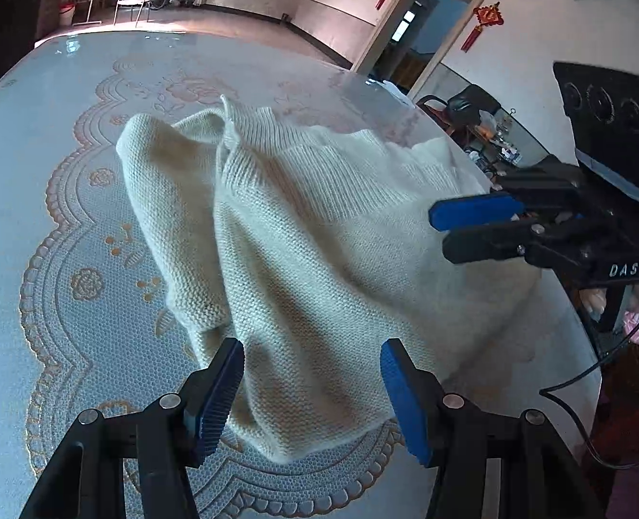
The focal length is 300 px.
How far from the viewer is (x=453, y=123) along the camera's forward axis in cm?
269.0

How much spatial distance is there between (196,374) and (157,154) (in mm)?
140

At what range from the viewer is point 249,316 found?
0.424 ft

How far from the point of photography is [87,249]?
0.137 meters

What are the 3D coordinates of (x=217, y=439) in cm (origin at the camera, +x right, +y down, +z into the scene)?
(-3.0, 5.3, 7.2)

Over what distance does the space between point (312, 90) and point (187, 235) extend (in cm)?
42.0

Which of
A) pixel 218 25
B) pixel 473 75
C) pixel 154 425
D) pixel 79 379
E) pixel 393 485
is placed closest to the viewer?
pixel 154 425

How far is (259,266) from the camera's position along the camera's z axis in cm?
14.4

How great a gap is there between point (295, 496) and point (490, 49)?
4003mm

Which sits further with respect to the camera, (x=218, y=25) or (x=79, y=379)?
(x=218, y=25)

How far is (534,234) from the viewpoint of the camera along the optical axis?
0.311ft

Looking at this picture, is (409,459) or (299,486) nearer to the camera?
(299,486)

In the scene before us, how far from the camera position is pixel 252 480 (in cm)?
10.5

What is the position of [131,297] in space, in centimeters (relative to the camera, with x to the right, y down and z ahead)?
(-10.0, 2.0, 13.4)

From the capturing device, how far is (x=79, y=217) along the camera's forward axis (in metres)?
0.144

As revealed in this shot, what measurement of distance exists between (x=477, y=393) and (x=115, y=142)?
1.177 feet

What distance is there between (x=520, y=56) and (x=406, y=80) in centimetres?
237.4

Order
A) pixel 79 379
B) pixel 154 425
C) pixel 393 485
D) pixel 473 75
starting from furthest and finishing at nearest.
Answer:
pixel 473 75, pixel 393 485, pixel 79 379, pixel 154 425

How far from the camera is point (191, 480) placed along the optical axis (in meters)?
0.094

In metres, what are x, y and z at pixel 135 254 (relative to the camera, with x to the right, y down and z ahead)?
(-0.106, -0.003, 0.148)

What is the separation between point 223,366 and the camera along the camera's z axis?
0.089 metres

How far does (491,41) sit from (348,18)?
110.12 inches

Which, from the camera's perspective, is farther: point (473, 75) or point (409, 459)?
point (473, 75)
